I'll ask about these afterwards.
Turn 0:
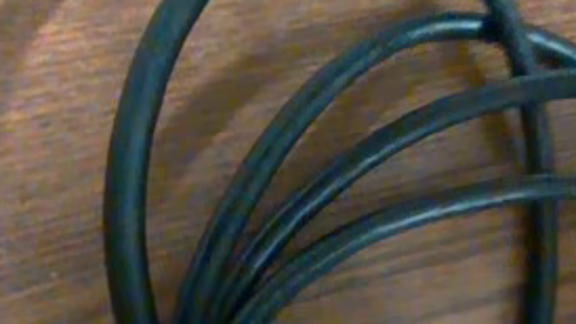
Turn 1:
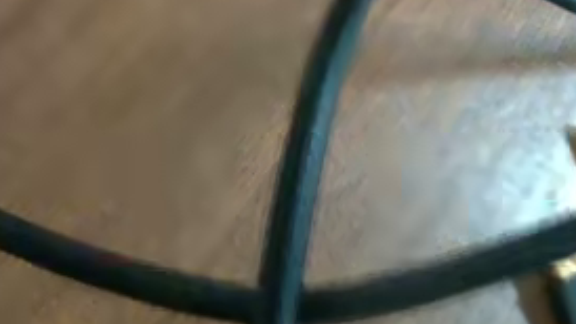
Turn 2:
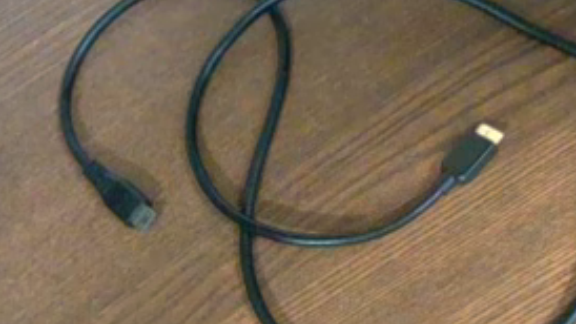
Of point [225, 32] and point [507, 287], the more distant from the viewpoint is point [225, 32].
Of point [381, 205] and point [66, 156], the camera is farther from point [66, 156].
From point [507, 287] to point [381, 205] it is 6.3 cm.
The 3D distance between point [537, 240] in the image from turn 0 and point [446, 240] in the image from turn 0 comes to 2.0 cm.
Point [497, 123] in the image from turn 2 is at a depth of 28.6 cm.
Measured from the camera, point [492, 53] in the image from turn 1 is 19.9 cm away.
